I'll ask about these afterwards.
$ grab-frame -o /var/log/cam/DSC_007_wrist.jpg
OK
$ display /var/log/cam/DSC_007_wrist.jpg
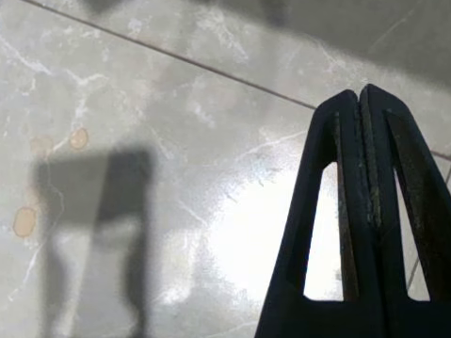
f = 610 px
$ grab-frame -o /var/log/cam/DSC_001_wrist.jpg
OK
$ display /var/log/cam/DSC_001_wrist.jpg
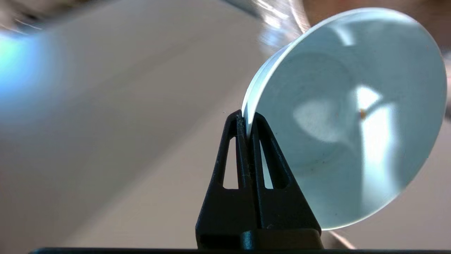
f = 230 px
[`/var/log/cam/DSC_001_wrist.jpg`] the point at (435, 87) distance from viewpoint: 0.154 m
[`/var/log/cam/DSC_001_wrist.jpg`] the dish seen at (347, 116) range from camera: 0.201 m
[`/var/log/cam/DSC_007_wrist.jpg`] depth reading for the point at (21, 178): 0.741 m
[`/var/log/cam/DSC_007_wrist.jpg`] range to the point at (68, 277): 0.711 m
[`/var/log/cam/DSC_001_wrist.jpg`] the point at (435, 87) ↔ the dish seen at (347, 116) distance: 0.061 m
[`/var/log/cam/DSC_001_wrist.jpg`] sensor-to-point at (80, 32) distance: 0.594 m
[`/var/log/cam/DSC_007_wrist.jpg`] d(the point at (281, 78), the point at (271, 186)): 0.124 m
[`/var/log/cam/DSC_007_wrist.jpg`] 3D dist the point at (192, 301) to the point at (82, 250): 0.139 m
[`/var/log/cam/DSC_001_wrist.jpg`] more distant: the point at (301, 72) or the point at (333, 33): the point at (301, 72)
